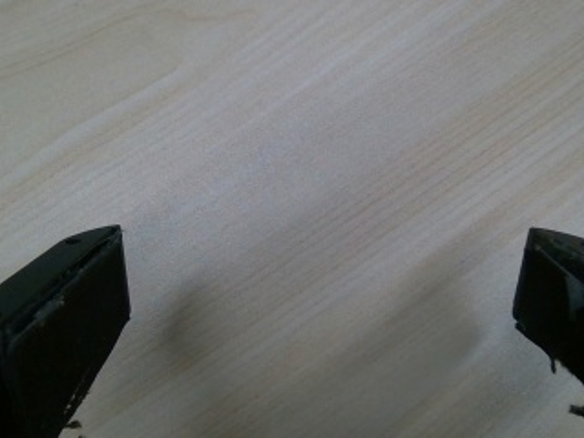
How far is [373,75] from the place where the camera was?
131mm

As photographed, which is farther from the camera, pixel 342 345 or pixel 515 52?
pixel 515 52

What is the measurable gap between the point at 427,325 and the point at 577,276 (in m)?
0.044

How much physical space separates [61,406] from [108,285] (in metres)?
0.023

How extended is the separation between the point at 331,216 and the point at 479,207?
4.4 cm

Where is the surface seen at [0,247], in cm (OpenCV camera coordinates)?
(-8.8, 0.9, 11.7)

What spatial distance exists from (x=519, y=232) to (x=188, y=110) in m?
0.108

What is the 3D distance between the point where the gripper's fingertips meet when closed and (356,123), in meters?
0.042

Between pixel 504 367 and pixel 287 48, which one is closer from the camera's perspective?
pixel 504 367

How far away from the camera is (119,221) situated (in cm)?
11.9

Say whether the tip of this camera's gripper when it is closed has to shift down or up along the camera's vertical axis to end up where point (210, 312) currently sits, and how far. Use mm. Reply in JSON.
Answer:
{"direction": "down", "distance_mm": 19}

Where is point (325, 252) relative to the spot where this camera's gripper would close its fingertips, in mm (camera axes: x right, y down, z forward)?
(2, 2, 1)

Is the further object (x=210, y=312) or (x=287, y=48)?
(x=287, y=48)

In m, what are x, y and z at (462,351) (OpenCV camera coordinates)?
(0.046, 0.036, 0.107)

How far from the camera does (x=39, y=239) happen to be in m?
0.118

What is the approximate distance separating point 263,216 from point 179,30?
0.245 ft

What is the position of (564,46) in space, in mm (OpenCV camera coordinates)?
(91, -57, 133)

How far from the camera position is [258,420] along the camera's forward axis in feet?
0.339

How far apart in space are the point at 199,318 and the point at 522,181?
0.340ft

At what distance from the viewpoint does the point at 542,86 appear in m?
0.129

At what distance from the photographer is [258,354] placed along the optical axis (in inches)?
4.24

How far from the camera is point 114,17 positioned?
0.139 metres

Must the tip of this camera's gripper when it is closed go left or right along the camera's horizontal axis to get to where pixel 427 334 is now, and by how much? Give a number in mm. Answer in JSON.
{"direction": "right", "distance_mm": 30}

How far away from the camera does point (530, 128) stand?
0.409ft

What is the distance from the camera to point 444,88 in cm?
12.9
